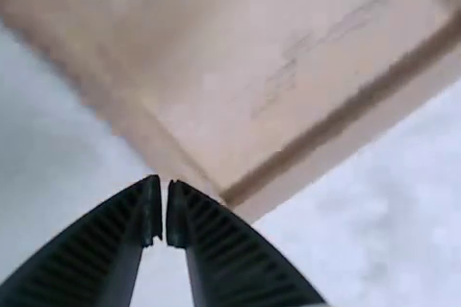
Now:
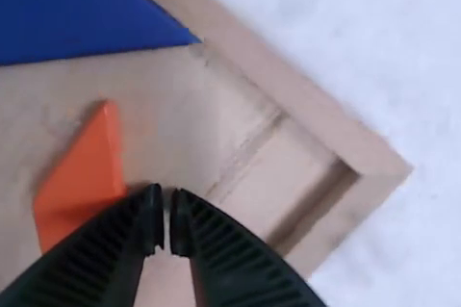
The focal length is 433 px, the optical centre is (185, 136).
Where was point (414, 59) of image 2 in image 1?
out of view
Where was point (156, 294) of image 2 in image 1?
hidden
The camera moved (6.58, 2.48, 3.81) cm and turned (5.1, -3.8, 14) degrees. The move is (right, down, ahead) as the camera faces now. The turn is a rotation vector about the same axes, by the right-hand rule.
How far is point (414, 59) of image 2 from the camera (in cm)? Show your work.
Match in image 1: out of view, so can't triangulate
Estimated depth ≈ 11.7 cm
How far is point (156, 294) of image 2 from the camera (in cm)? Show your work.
Match in image 1: hidden, so can't triangulate
Estimated depth ≈ 13.2 cm
